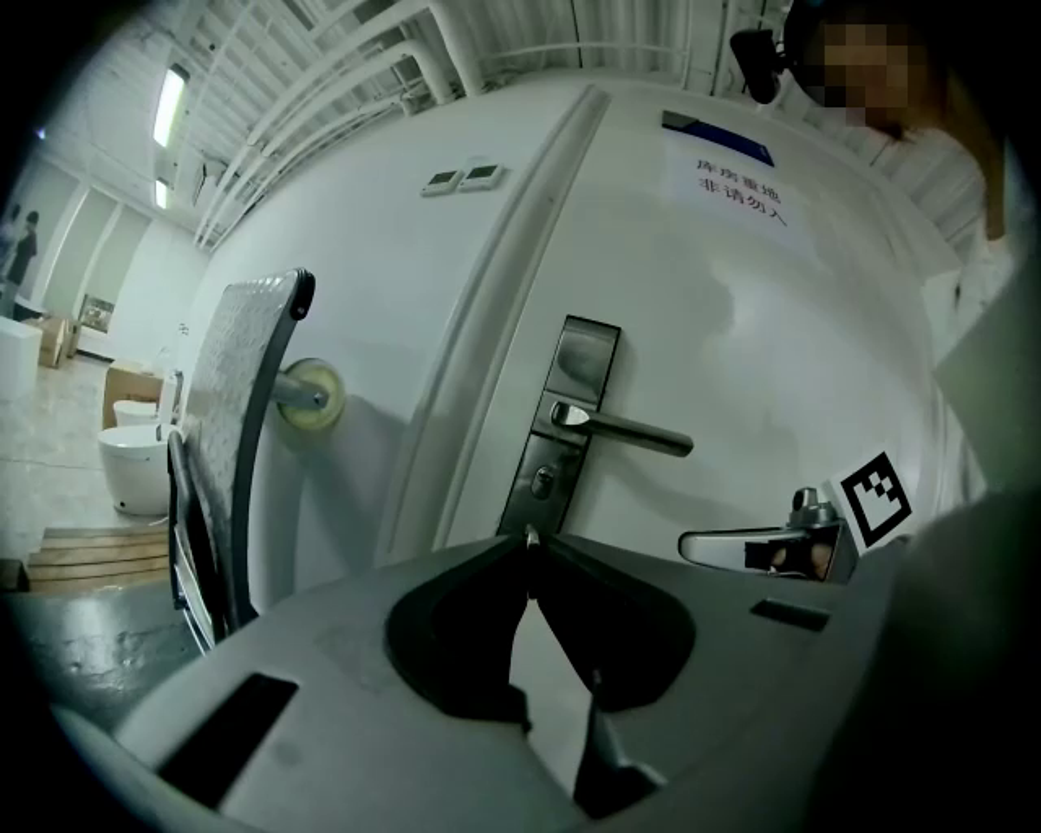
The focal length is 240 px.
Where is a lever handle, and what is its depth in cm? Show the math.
Location: (565, 415)
Edges: (551, 411), (691, 448)
Span in the image = √((691 - 551)² + (448 - 411)²) = 145 px
Real span ≈ 13.0 cm
Distance = focal length · real span / span in the image = 240 · 13.0 / 145 = 21.5 cm
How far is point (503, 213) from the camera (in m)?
0.35
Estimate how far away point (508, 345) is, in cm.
30.5
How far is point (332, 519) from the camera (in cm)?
37.5
